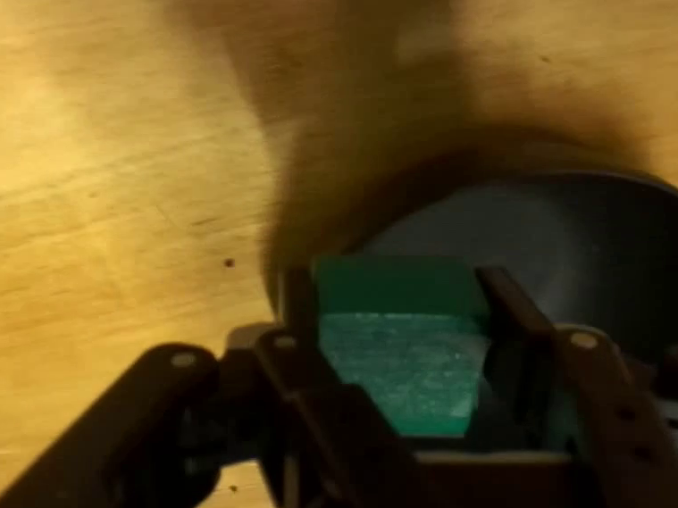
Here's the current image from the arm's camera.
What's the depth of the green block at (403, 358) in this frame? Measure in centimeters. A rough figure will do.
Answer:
15 centimeters
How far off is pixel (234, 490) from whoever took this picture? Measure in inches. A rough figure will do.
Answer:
15 inches
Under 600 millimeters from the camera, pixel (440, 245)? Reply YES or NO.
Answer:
YES
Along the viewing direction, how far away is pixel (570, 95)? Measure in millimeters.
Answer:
255 millimeters
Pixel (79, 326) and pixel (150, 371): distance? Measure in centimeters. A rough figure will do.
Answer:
21 centimeters
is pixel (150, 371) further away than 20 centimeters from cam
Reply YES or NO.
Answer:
NO
